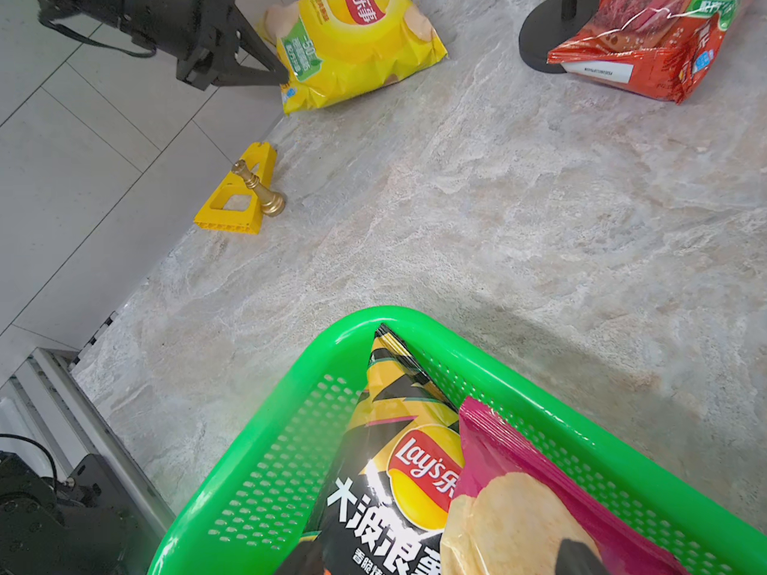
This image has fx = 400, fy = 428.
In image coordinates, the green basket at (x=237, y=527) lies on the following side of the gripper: left.
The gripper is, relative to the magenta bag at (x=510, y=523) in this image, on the left.
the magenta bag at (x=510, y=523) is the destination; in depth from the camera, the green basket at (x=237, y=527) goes closer
